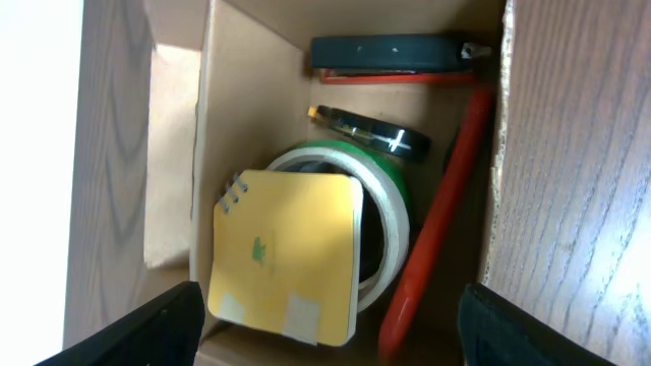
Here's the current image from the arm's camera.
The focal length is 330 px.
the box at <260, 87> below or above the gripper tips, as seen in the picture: above
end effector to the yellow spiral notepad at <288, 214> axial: 6.4 cm
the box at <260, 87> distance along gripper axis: 14.0 cm
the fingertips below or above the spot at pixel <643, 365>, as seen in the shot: above
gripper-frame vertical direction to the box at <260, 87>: up
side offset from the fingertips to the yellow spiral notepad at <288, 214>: left by 1.8 cm
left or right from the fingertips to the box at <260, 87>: left
